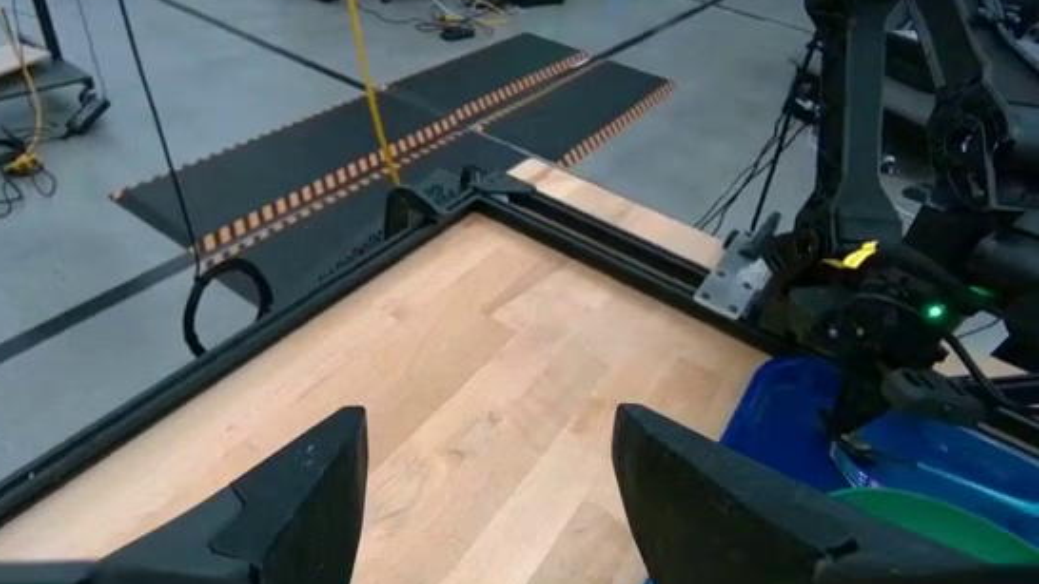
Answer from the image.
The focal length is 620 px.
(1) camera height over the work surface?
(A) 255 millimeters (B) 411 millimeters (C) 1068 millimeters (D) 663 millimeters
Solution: (B) 411 millimeters
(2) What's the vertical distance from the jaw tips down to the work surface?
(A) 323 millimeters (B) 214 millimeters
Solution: (A) 323 millimeters
